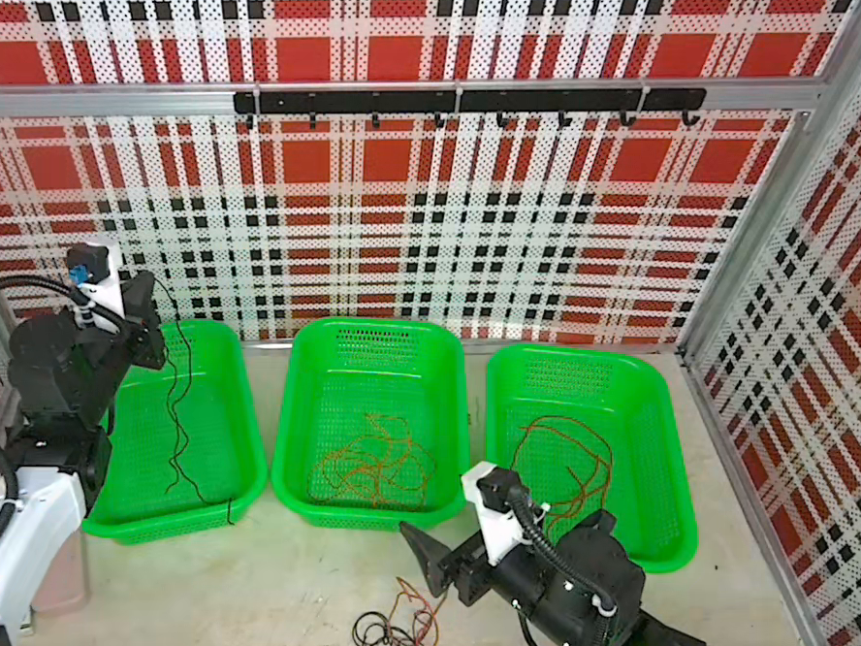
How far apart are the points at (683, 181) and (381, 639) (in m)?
0.779
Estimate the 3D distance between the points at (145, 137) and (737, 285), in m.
0.924
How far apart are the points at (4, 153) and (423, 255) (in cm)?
63.5
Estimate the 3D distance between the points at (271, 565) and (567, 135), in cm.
71.7
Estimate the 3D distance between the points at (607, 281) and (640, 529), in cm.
42.6
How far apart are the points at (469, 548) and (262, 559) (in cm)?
39.6
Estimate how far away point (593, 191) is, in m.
1.054
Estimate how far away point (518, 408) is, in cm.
114.2
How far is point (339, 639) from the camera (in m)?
0.906
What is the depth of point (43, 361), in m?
0.600
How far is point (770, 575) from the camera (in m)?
0.996
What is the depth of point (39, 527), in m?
0.548
